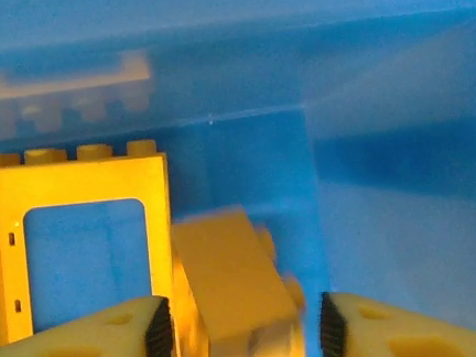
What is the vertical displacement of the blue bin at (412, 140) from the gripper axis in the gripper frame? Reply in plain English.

In the gripper's frame, the blue bin at (412, 140) sits relative to its pointing line, up or down, at 32 mm up.

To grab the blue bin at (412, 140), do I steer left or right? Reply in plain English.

Relative to my fingers, the blue bin at (412, 140) is on my right.

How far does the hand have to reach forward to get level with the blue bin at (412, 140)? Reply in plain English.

Along the gripper's pointing direction, the blue bin at (412, 140) lies ahead of the fingertips by 20 mm.

